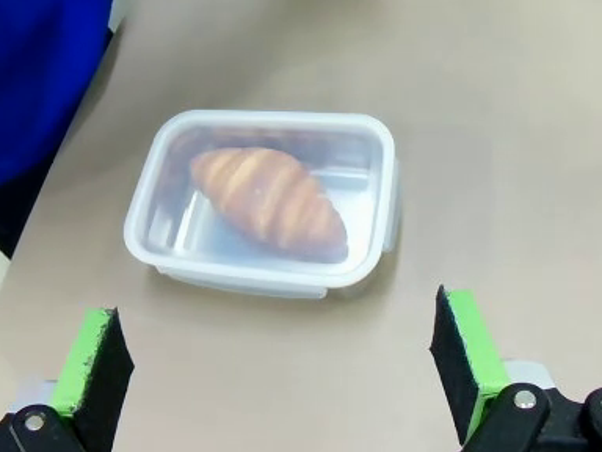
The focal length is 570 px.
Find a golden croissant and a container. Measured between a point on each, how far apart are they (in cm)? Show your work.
Golden croissant: at (261, 189), depth ≈ 42.1 cm
Container: at (174, 231), depth ≈ 45.5 cm
Difference in the image plane ≈ 8.0 cm
Depth difference = 45.5 - 42.1 = 3.4 cm
Total distance = √(difference in the image plane² + depth difference²) = √(8.0² + 3.4²) = 8.7 cm
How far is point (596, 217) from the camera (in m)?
0.39
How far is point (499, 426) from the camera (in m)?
0.08
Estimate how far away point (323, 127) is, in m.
0.42
